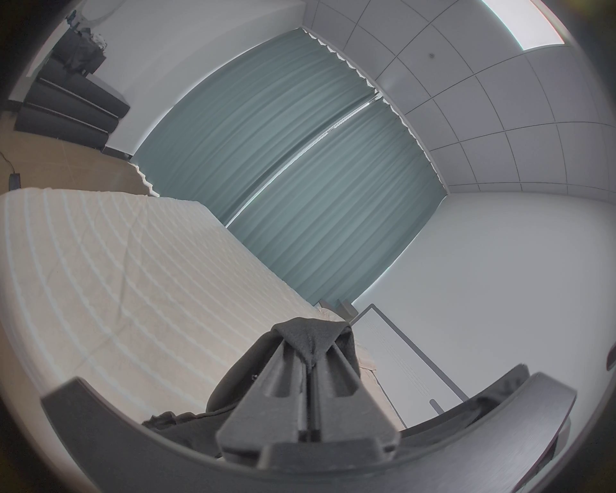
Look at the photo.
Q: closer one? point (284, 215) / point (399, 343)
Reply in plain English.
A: Between point (284, 215) and point (399, 343), the one more in the foreground is point (399, 343).
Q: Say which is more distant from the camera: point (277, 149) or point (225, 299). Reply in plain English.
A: Between point (277, 149) and point (225, 299), the greater distance from the camera belongs to point (277, 149).
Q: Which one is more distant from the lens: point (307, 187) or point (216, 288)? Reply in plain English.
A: Out of point (307, 187) and point (216, 288), the one further from the camera is point (307, 187).
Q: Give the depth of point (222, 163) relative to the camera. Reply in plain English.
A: Looking through the camera, point (222, 163) is about 1.54 meters away.
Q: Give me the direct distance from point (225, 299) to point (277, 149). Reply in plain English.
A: The straight-line distance between point (225, 299) and point (277, 149) is 1.57 meters.
